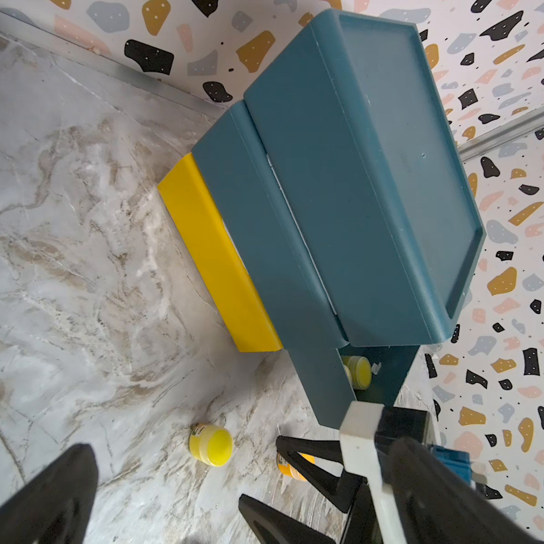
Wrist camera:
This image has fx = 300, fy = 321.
**How far sideways must you move the gripper to be aligned with the yellow slab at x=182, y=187?**
0.059 m left.

**Would the hand remain short of the yellow slab following a 0.14 m forward move along its axis? Return a boolean.**
True

